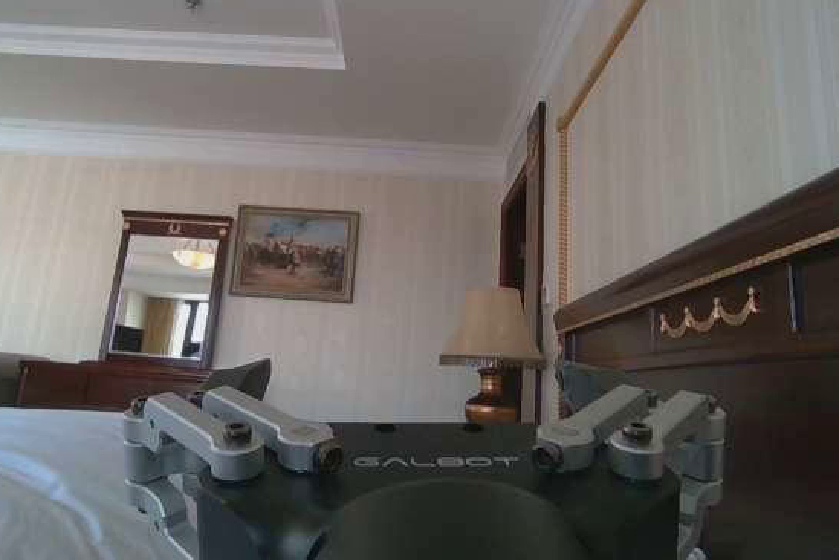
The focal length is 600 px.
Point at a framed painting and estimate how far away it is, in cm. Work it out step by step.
Pixel: (292, 254)
Edge pixels: (233, 250), (354, 257)
Size in pixels = sqrt((354 - 233)^2 + (257 - 250)^2) = 121 px
Real size ≈ 78.7 cm
Depth = focal length * real size / size in pixels = 600 * 78.7 / 121 = 390.2 cm
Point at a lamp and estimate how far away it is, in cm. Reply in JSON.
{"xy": [492, 345], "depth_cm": 232.9}
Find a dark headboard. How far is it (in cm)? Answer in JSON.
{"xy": [761, 351], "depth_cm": 87.9}
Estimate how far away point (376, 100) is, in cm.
345.9
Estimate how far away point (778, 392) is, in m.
0.84
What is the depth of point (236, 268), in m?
3.87
